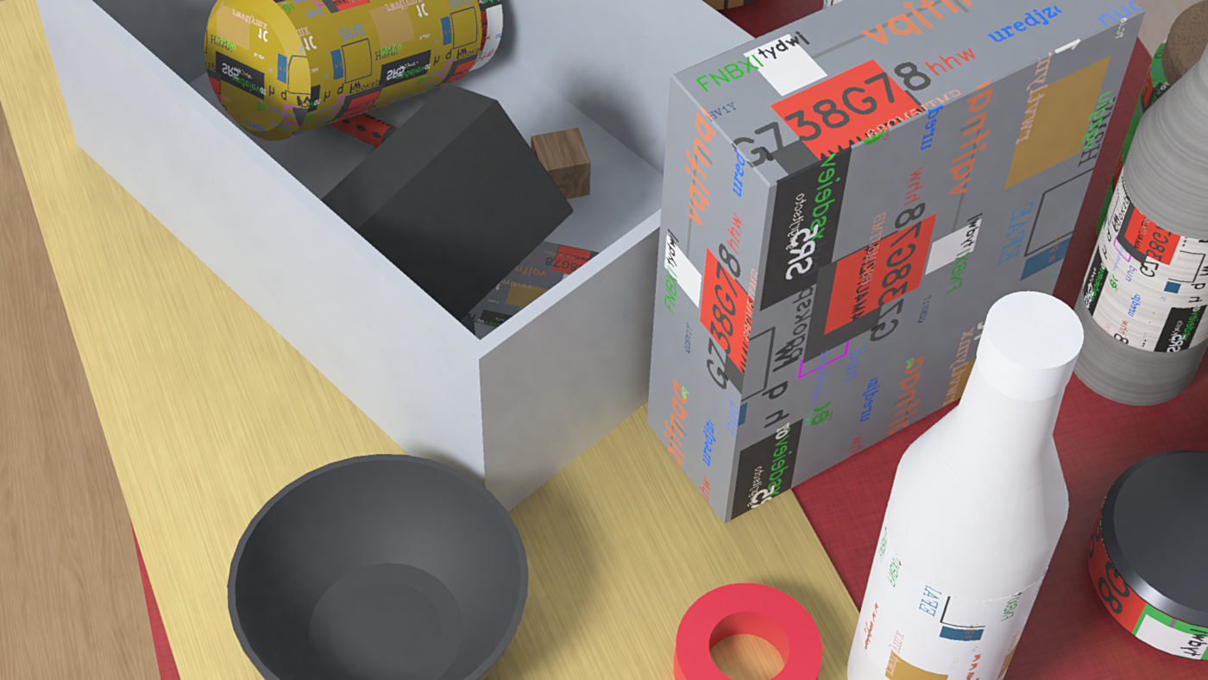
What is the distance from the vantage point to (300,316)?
84.7 cm

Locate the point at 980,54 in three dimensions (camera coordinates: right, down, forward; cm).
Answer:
(13.4, -10.2, 69.3)

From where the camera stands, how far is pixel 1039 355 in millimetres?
594

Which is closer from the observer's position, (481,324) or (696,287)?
(696,287)

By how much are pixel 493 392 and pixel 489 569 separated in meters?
0.081

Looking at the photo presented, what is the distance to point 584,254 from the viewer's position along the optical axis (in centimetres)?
90.9

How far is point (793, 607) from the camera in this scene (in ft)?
2.562

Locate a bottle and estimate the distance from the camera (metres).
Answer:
[974,510], 0.645 metres

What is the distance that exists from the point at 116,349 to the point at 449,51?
0.682ft

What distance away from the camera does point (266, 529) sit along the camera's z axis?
2.542ft

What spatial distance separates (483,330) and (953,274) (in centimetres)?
22.2

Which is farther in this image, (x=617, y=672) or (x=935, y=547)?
(x=617, y=672)

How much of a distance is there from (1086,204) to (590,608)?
329 mm

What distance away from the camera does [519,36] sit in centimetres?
96.9

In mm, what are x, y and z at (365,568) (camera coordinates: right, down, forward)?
(-99, 94, 804)

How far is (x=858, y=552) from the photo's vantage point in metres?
0.822

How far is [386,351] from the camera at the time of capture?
0.794 m

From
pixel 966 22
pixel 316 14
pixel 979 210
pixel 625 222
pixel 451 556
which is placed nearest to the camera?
pixel 966 22
